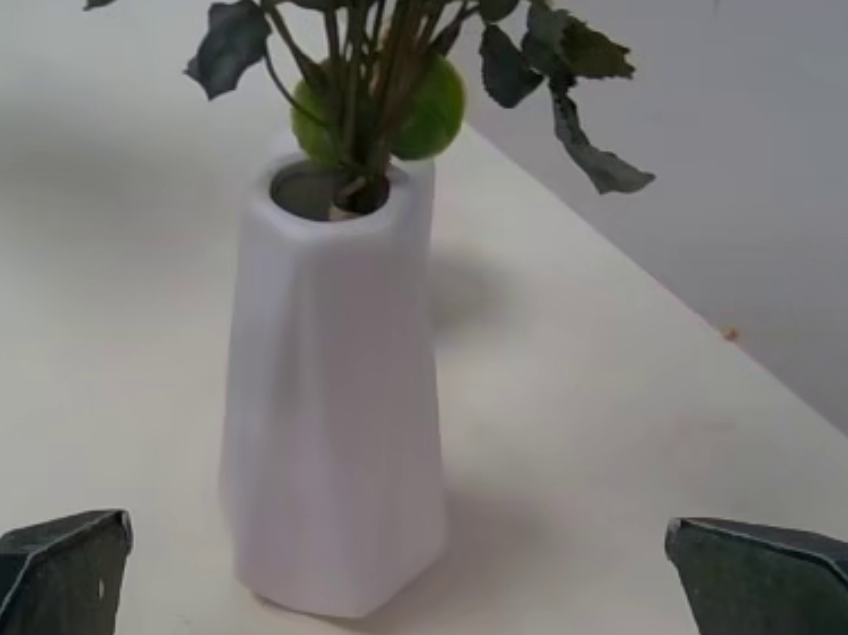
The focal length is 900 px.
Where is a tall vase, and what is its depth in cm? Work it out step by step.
Location: (329, 441)
Edges: (229, 386), (435, 386)
Size in pixels = 435 - 229 = 206 px
Actual size ≈ 6.0 cm
Distance from the camera = focal length * actual size / size in pixels = 900 * 6.0 / 206 = 26.2 cm
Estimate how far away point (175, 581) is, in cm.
31.7
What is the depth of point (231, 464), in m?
0.288
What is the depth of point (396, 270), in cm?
22.5
